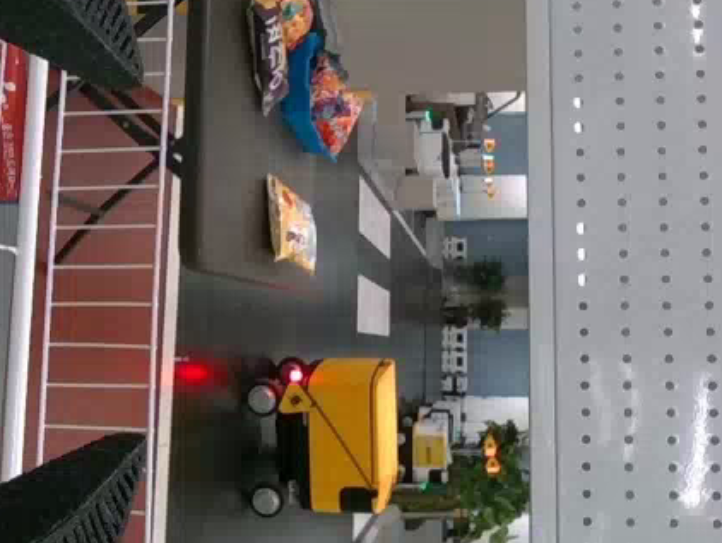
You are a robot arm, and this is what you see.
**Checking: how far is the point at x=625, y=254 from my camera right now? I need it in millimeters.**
387mm

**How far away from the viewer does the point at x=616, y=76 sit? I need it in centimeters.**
39.9cm

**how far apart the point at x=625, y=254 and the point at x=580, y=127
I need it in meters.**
0.082m

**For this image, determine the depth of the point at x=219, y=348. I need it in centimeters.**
328.8cm

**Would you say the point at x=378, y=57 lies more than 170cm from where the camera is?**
yep

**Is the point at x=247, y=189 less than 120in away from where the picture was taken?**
yep

